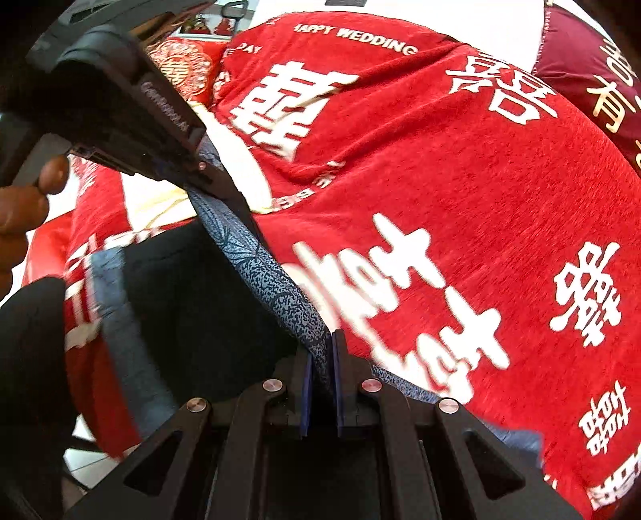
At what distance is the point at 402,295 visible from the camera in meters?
0.38

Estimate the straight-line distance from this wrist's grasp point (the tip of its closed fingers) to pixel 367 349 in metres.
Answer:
0.16

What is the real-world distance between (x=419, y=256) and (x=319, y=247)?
168 mm

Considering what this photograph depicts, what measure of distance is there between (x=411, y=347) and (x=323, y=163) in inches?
15.73

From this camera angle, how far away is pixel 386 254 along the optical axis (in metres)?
0.42

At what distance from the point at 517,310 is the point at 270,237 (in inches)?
16.20

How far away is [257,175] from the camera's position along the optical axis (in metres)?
0.49

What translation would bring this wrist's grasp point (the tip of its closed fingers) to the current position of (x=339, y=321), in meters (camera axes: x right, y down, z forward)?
(0.018, 0.021, 0.161)

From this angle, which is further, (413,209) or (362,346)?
(413,209)

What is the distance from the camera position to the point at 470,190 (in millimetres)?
342

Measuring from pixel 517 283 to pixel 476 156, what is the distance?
0.22 metres

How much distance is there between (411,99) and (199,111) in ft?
2.27

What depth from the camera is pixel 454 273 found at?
360 millimetres

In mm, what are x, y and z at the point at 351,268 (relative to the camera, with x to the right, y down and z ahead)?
(45, -6, 387)

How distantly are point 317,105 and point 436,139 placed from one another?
30.7cm

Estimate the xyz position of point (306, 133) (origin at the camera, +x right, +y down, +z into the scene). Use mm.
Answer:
(-39, -335, 527)

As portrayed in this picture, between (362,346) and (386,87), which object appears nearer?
(362,346)

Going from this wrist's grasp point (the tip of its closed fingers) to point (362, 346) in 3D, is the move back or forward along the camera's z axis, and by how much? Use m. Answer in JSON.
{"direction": "forward", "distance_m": 0.145}

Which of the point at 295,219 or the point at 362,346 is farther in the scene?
the point at 295,219

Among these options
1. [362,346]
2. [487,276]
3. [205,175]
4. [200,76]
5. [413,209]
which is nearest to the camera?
[205,175]

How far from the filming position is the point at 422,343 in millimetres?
321

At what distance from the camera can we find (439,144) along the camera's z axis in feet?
1.21

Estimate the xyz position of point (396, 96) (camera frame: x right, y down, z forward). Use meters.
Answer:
(0.156, -0.376, 0.413)

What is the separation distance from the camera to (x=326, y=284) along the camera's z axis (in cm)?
33.2

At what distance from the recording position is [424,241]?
15.31 inches

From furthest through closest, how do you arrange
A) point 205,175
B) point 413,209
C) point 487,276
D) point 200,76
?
point 200,76 → point 413,209 → point 487,276 → point 205,175

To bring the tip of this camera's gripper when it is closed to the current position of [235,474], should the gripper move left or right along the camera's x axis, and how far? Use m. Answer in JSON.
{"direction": "left", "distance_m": 0.019}
